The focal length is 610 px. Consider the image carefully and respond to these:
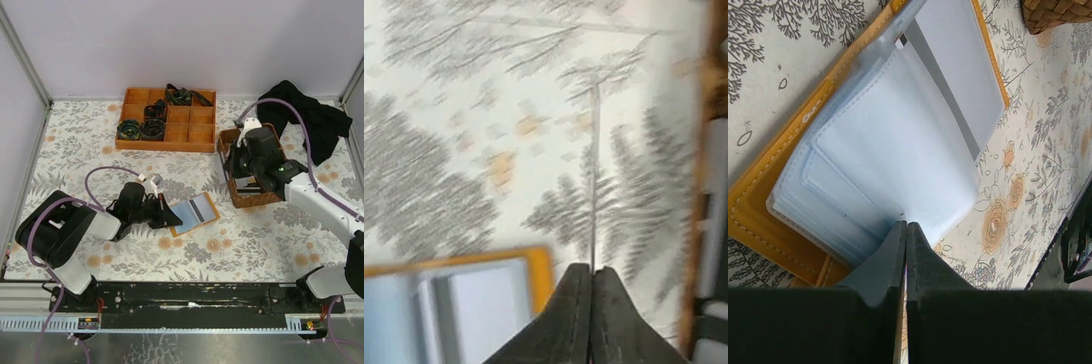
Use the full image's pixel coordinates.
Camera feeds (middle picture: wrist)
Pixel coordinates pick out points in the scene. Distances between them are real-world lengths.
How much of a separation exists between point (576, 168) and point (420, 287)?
105mm

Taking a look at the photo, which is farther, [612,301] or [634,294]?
[634,294]

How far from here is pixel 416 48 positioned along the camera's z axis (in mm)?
354

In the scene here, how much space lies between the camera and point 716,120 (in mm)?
279

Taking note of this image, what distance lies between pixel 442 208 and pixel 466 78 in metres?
0.073

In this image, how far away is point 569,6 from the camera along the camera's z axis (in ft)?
1.077

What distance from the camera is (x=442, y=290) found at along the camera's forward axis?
0.326 m

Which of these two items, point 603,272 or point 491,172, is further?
point 491,172

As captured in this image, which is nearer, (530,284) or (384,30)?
(530,284)

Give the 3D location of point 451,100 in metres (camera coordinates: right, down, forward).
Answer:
(-0.051, -0.045, 0.344)

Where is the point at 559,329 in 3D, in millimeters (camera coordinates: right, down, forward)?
(2, 24, 100)

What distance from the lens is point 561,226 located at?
12.52 inches

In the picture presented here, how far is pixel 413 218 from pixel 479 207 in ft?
0.131

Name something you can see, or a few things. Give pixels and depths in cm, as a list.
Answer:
- thin card [593,172]: 31.6 cm

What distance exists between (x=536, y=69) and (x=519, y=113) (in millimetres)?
25

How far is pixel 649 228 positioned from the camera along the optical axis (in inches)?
11.96

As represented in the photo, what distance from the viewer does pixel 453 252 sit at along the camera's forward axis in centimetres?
33.5

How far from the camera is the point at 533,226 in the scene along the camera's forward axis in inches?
12.71
